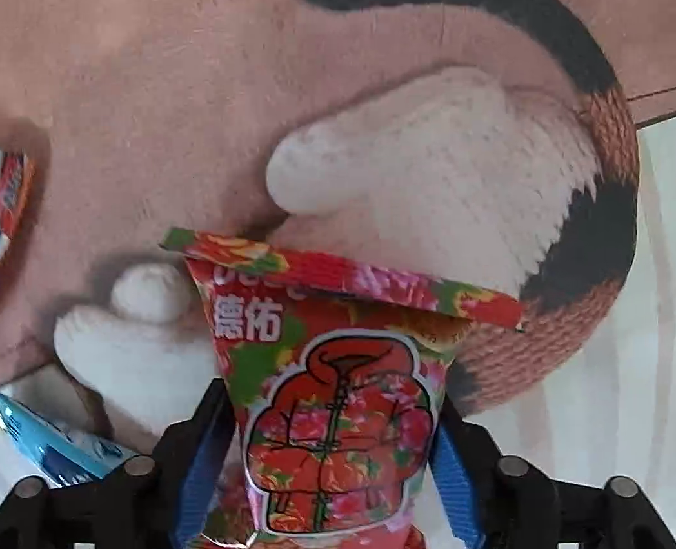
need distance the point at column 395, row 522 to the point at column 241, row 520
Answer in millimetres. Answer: 47 millimetres.
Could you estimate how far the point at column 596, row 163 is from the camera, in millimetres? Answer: 116 millimetres.
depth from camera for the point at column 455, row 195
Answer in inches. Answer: 4.5 inches.
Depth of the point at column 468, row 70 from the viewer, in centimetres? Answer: 10.7 centimetres.
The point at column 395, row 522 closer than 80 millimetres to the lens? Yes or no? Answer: No.
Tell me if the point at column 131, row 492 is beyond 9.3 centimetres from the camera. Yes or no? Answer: No.
